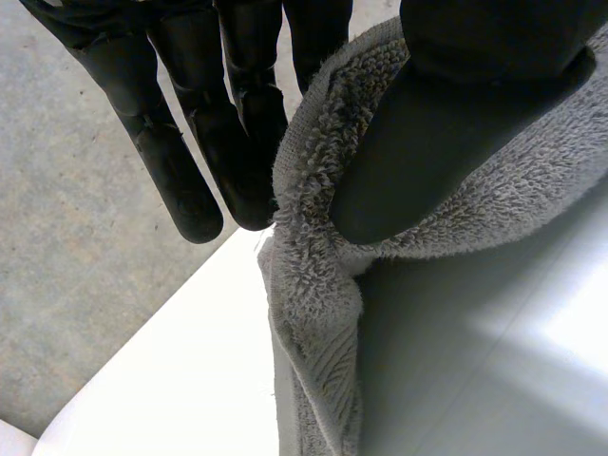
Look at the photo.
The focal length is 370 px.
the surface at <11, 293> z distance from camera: 0.549 m.
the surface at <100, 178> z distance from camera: 0.577 m.
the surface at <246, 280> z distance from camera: 0.471 m.
